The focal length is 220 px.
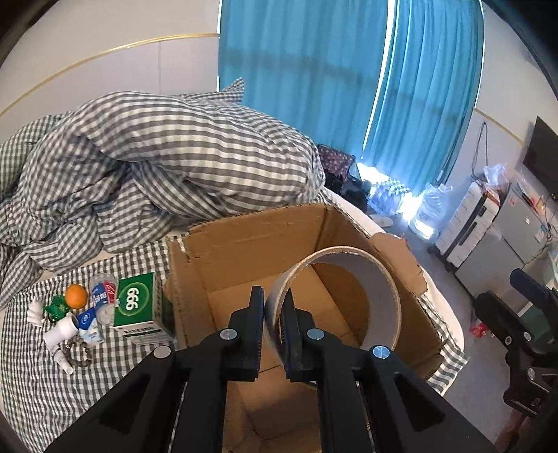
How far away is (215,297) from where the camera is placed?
1.176 ft

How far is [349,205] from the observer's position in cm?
56.1

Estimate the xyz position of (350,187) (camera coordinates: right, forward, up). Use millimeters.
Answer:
(709, 1794, 459)

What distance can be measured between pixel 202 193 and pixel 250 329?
282 mm

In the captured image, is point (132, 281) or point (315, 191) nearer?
point (132, 281)

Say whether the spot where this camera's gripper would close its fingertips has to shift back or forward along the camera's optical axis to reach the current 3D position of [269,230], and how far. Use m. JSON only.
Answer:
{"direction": "forward", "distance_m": 0.194}

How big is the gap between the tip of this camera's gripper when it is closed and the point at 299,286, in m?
0.269

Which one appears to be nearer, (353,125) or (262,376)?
(262,376)

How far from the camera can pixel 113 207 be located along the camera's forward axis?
384 millimetres

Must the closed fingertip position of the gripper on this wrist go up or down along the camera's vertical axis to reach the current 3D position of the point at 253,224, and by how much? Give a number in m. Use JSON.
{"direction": "up", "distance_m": 0.055}

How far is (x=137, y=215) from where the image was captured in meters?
0.391

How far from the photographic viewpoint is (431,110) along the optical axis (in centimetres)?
123.5

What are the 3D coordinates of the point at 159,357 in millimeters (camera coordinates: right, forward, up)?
(-39, 60, -42)

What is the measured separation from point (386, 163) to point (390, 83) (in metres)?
0.868

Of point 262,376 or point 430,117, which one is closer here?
point 262,376

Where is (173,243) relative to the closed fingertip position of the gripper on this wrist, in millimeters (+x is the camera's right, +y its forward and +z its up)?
(-126, 130, 29)

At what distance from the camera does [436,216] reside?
4.204ft

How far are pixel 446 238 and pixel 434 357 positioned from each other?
1.497 m

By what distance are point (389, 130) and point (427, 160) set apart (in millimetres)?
506

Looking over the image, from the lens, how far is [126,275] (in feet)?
1.235

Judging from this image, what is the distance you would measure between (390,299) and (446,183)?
193.4 centimetres

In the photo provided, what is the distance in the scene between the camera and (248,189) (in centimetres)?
30.2

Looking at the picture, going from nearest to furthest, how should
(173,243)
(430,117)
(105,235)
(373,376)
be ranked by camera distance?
(373,376) → (173,243) → (105,235) → (430,117)

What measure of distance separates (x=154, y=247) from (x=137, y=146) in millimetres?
235

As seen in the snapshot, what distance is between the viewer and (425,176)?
1562 mm

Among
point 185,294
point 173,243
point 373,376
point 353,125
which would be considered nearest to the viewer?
point 373,376

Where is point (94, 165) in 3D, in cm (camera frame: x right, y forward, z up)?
(-34.1, 29.4, 14.2)
